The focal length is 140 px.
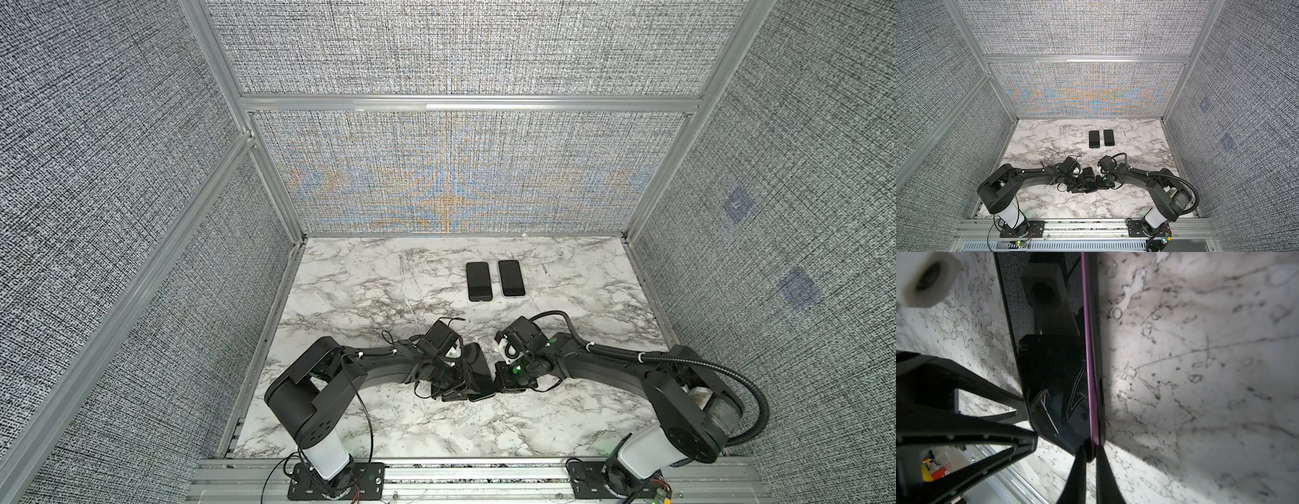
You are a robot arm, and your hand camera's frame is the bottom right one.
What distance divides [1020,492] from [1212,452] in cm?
27.2

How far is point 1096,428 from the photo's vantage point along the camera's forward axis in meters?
0.090

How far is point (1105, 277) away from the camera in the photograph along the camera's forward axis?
0.072m

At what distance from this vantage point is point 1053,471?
0.511 ft

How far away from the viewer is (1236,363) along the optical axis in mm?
58

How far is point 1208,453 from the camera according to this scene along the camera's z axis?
0.241 feet

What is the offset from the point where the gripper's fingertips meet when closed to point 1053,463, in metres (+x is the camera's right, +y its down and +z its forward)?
(-0.040, 0.041, 0.057)

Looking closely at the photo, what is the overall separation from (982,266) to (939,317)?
0.126 meters

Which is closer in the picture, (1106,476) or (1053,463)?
(1106,476)

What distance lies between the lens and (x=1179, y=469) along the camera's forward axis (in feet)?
0.275

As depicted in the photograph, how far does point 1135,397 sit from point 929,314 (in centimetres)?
28.6

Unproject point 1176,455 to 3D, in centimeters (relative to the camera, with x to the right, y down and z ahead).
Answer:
(5.0, 4.5, 8.2)

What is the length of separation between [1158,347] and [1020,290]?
8.0 cm

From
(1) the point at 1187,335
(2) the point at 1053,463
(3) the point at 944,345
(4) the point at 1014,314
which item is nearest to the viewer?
(1) the point at 1187,335

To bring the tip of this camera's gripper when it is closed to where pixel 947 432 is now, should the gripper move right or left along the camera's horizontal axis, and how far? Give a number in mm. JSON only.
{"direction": "left", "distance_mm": 67}

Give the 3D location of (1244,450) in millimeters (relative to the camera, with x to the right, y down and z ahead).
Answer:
(71, 34, 66)

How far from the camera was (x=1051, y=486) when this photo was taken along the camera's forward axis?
16.9 centimetres

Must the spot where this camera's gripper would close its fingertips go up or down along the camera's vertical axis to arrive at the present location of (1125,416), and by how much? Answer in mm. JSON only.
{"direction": "up", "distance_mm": 24}

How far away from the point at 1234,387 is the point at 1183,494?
7.1 centimetres

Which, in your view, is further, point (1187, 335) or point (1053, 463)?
point (1053, 463)

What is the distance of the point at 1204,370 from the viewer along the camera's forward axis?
6.4cm

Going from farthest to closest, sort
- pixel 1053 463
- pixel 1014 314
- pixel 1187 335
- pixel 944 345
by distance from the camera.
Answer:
pixel 944 345 → pixel 1053 463 → pixel 1014 314 → pixel 1187 335

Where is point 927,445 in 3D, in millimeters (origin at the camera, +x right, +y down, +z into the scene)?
(-74, 30, 63)

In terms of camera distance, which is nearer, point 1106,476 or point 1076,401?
point 1106,476

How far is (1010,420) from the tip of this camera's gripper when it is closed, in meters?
0.089

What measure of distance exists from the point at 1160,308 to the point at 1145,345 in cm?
1.7

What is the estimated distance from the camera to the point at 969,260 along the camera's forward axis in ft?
0.391
